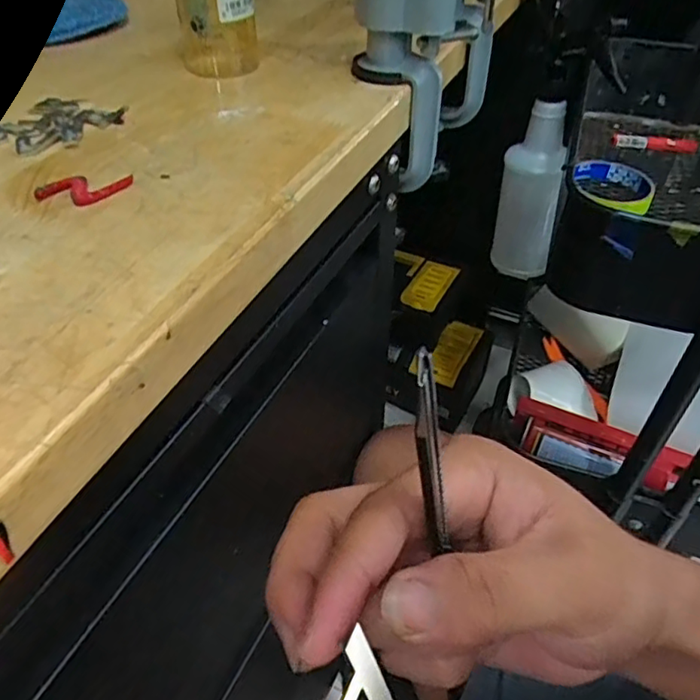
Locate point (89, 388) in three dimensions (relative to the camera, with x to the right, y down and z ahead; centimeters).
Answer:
(-8.7, 1.3, 19.7)

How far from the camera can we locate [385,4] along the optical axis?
1.201 feet

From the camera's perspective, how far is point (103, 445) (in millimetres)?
206

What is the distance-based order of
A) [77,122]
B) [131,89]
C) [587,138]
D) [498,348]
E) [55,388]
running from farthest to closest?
[498,348] → [587,138] → [131,89] → [77,122] → [55,388]

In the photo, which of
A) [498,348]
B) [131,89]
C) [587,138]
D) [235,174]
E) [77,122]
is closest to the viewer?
[235,174]

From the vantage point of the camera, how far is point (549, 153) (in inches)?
27.30

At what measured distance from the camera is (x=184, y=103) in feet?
1.211

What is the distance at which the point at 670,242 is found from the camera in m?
0.400

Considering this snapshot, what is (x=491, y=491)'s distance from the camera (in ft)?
0.638

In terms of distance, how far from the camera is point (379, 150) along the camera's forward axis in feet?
1.227

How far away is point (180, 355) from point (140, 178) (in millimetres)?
117

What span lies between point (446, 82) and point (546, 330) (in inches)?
17.41

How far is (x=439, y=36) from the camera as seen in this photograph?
0.368 m

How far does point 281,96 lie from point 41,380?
0.255 metres

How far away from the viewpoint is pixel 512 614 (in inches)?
6.31

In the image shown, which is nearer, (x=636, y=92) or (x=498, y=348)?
(x=636, y=92)

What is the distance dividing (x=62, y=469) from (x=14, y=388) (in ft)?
0.108

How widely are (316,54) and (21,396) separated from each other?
0.346 metres

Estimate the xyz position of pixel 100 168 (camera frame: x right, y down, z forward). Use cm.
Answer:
(-12.9, -9.4, 30.5)

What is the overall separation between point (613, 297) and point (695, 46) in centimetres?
40.9

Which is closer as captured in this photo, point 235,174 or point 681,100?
point 235,174

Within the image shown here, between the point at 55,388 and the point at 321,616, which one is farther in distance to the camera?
the point at 55,388

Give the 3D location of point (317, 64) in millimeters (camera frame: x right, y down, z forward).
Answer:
(-23, -204, 423)
